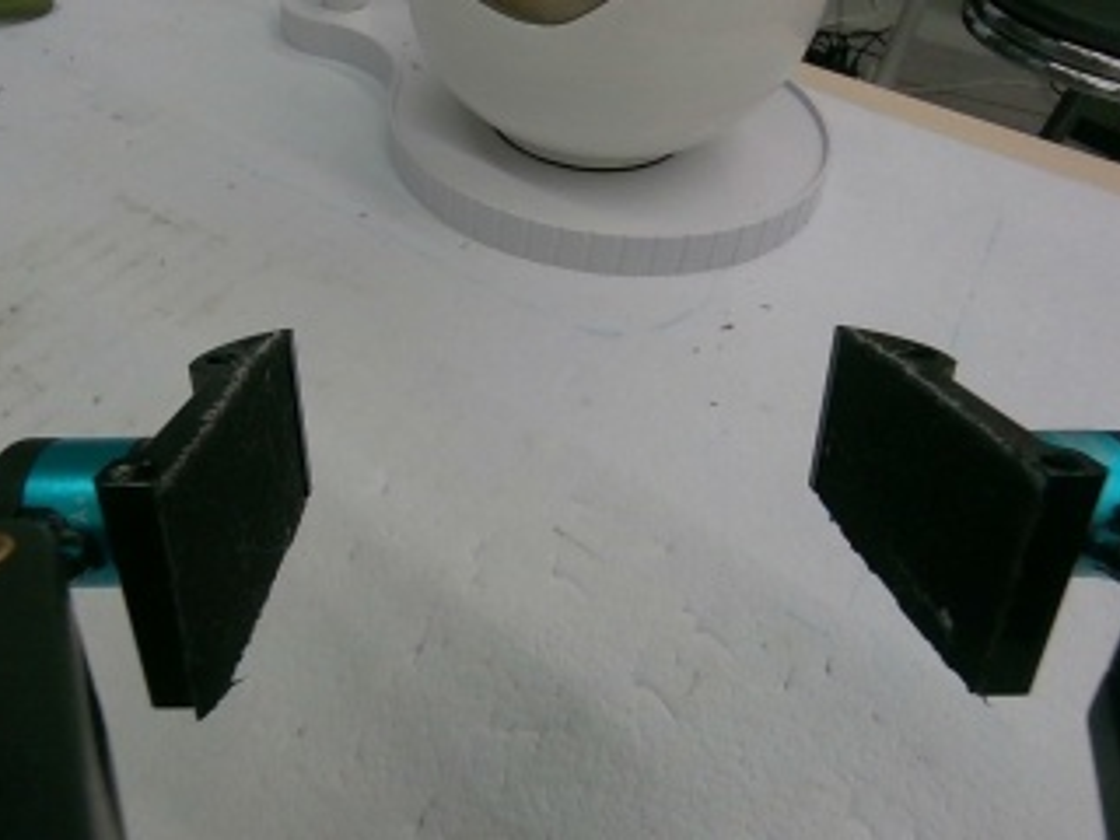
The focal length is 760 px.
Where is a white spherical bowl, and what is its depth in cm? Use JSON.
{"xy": [607, 89], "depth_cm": 21.5}
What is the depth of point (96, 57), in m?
0.324
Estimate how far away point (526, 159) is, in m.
0.263
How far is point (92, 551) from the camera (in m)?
0.079
